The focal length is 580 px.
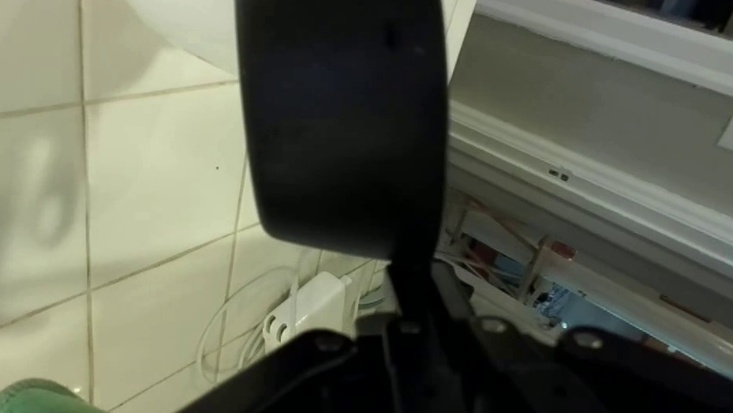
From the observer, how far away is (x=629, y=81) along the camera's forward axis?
4.551 feet

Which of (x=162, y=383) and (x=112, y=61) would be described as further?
(x=162, y=383)

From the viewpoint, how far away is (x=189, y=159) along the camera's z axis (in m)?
0.35

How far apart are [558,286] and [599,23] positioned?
2.11 metres

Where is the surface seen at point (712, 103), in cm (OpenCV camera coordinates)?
(73.7, -21.8, 131.8)

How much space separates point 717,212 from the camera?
139.2 centimetres

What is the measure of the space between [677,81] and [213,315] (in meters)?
1.25

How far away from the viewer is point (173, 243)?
0.37 metres

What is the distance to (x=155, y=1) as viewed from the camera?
22.0cm

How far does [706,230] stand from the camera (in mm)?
1360

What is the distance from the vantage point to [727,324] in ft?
4.58

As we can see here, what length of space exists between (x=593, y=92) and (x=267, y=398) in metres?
1.48

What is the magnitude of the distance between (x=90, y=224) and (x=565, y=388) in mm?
278

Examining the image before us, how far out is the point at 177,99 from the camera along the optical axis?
0.32m

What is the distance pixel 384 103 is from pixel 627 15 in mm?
1375

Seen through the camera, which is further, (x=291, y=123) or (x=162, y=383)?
(x=162, y=383)

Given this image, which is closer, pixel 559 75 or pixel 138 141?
pixel 138 141

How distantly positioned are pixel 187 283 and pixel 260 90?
31.0 cm

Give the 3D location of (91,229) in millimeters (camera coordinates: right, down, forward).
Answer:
(-152, 13, 309)

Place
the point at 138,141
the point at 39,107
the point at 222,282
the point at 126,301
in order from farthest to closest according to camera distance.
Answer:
the point at 222,282
the point at 126,301
the point at 138,141
the point at 39,107

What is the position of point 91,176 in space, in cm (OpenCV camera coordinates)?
(-14.4, -1.6, 29.3)

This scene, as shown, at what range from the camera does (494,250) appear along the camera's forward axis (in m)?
3.52

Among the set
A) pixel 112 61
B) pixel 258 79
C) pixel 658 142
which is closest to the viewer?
pixel 258 79
